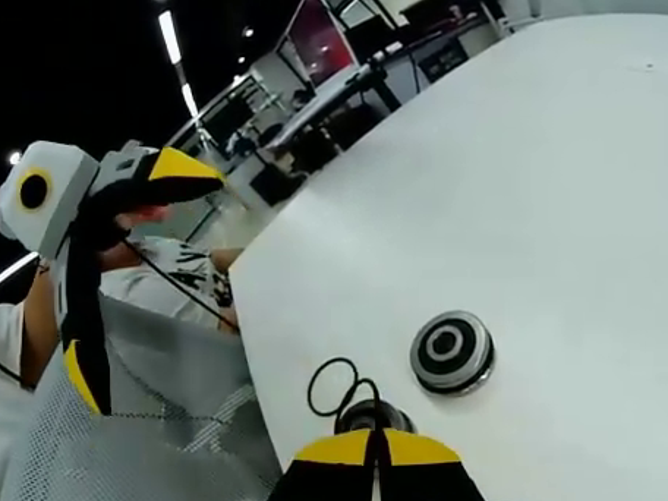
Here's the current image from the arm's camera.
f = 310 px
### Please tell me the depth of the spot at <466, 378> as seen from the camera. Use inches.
Around 4.8 inches.

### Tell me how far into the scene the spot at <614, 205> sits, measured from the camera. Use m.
The spot at <614, 205> sits about 0.135 meters away.

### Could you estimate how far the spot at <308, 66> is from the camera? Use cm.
Looks like 76.8 centimeters.

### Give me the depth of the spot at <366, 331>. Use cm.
Estimated at 20.9 centimeters.

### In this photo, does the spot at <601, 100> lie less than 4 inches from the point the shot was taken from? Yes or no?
No.

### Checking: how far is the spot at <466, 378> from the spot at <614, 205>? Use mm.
approx 149 millimeters

